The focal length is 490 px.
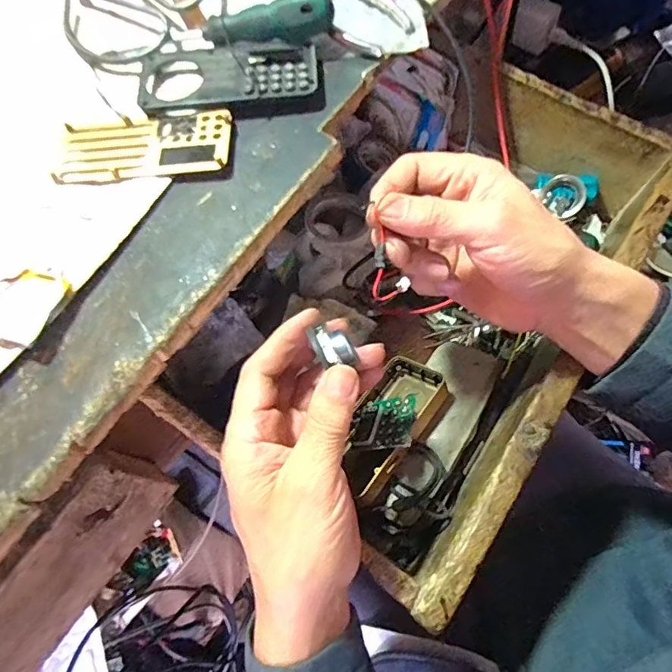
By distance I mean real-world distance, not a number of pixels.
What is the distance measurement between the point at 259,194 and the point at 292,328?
79 mm

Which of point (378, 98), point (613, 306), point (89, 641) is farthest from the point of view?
point (89, 641)

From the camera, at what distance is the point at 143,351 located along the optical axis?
242mm

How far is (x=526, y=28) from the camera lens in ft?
1.576

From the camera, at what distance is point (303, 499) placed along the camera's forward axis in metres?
0.228

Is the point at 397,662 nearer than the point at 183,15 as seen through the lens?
No

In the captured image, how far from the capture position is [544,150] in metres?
0.443

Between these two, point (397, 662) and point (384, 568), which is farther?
point (397, 662)

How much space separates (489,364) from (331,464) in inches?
8.26

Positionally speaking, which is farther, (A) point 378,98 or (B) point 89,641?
(B) point 89,641

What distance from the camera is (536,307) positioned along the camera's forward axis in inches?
10.91

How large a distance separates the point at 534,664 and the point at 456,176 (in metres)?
0.350

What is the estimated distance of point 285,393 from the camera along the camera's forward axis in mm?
284

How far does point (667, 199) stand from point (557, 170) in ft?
0.379

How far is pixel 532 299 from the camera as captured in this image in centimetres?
27.1

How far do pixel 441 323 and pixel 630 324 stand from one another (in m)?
0.183

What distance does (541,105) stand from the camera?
1.342 ft

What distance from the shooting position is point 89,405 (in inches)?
9.21

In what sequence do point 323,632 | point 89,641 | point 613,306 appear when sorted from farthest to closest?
1. point 89,641
2. point 613,306
3. point 323,632

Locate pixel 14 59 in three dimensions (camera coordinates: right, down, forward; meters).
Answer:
(-0.217, -0.186, 0.327)

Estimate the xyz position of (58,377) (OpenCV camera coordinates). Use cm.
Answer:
(-13.8, 2.1, 24.1)

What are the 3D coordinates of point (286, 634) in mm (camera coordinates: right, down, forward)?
(-23, 140, 228)

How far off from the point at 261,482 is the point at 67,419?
0.098 m
